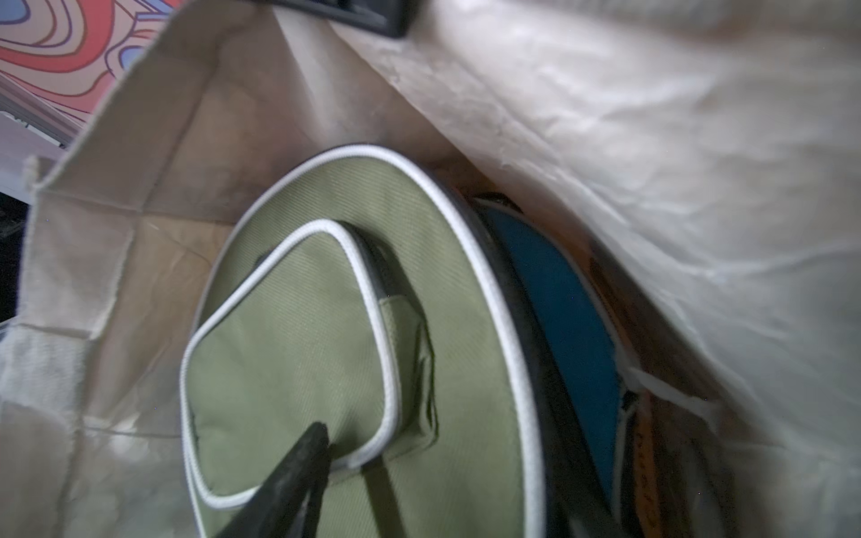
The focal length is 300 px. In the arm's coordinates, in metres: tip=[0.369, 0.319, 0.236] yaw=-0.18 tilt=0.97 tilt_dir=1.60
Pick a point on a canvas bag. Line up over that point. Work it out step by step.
Canvas bag: pixel (139, 204)
Where the gripper would land: (417, 440)
Error right in the image ≈ -0.107 m
Error up in the image ≈ 0.079 m
Image right, in the arm's axes = (cos(yaw), sin(yaw)) = (cos(-0.18), sin(-0.18)) = (0.984, -0.179)
Image up, in the arm's axes = (-sin(yaw), cos(yaw)) = (0.179, 0.984)
Move = error right × image right + error up × image up = -0.107 × (0.984, -0.179) + 0.079 × (0.179, 0.984) = (-0.091, 0.097) m
New position = tip + move = (0.369, 0.319) + (-0.091, 0.097) = (0.278, 0.416) m
Length of the move = √((-0.091)² + 0.097²) = 0.133 m
Lined up before the move (within 0.02 m)? 0.133 ≥ 0.02, so no
